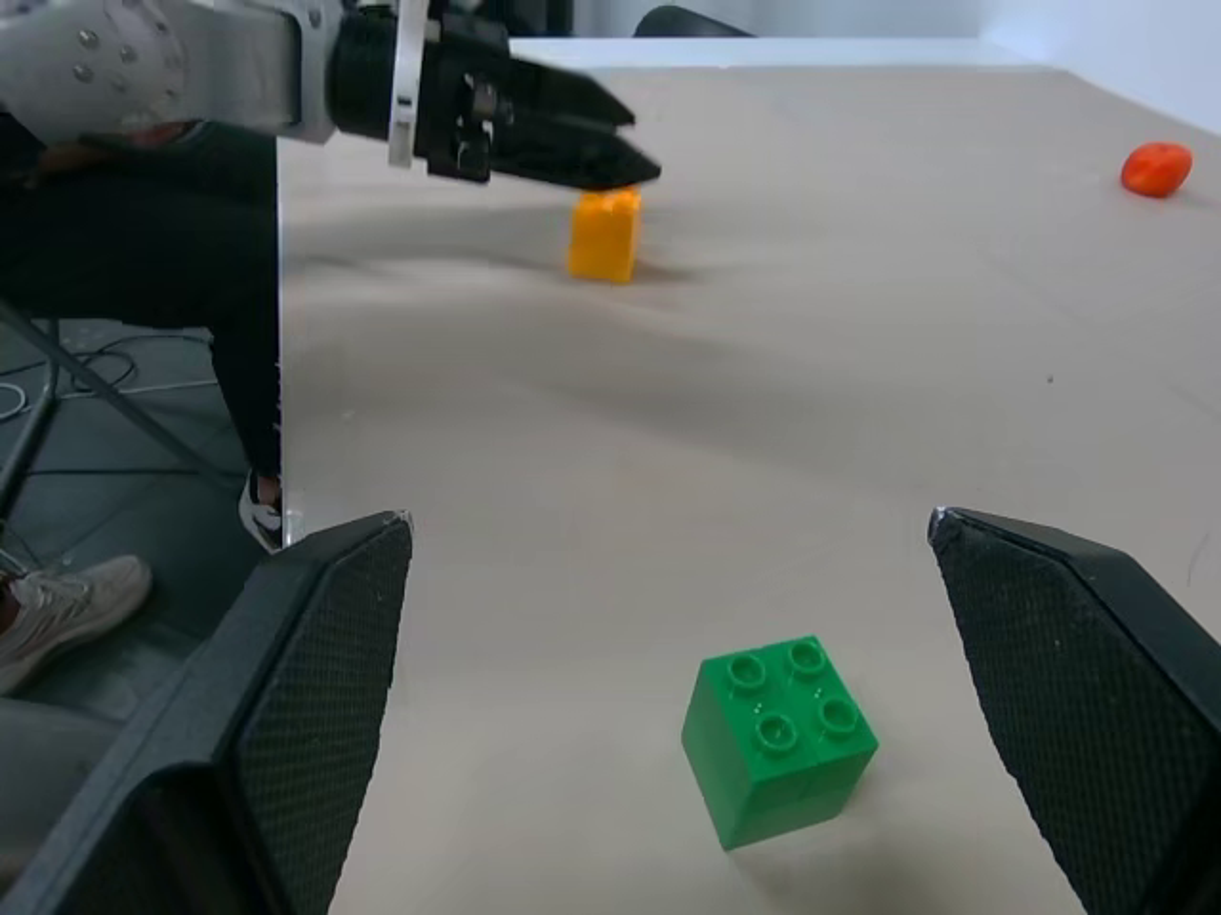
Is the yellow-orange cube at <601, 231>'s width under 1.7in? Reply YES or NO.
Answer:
YES.
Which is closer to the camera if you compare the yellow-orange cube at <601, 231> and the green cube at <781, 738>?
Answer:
The green cube.
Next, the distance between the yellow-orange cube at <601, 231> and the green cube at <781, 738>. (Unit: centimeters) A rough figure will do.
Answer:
26cm.
